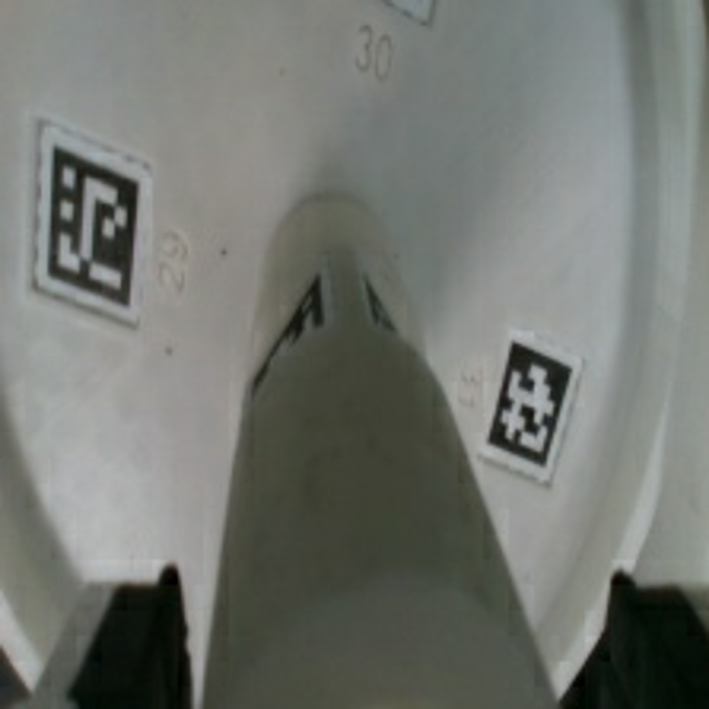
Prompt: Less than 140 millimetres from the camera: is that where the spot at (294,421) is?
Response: yep

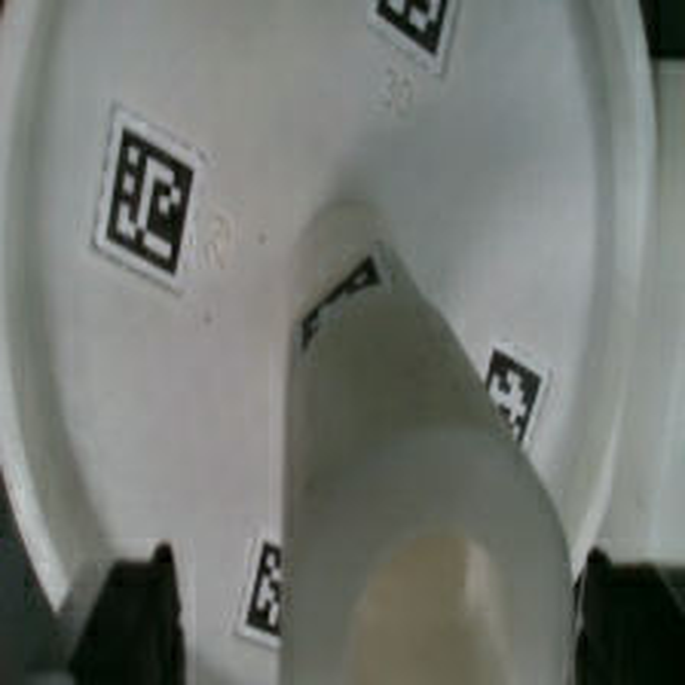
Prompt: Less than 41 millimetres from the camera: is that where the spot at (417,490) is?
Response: nope

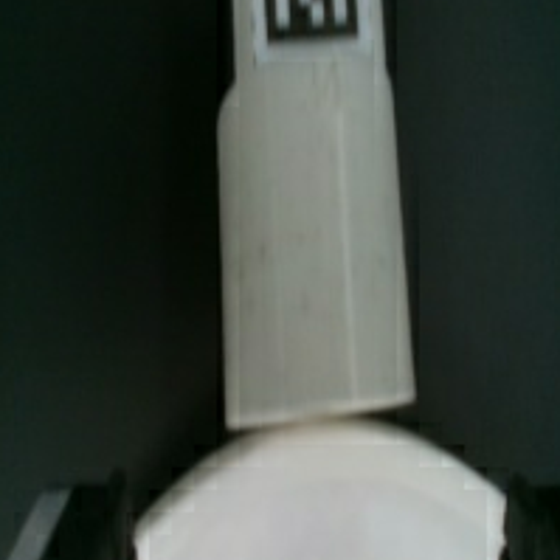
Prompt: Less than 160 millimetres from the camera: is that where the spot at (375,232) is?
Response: yep

